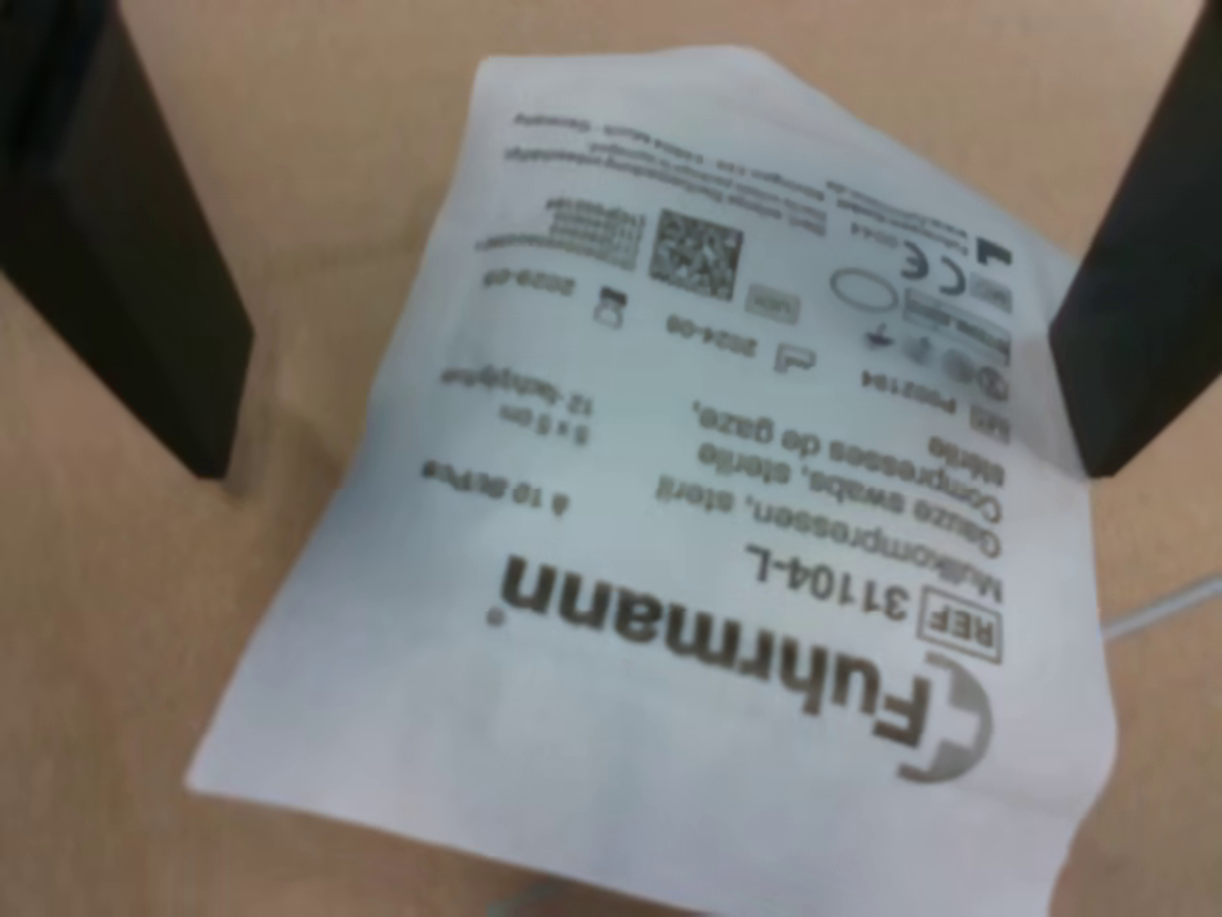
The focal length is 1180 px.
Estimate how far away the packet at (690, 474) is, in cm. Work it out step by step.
True span ≈ 6.7 cm
Endpoints: (371, 396), (1092, 573)
Span in pixels = √((1092 - 371)² + (573 - 396)²) = 742 px
Distance from the camera = focal length × true span / span in pixels = 1180 × 6.7 / 742 = 10.7 cm
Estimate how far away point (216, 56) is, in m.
0.151
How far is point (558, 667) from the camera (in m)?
0.091
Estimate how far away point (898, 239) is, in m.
0.119
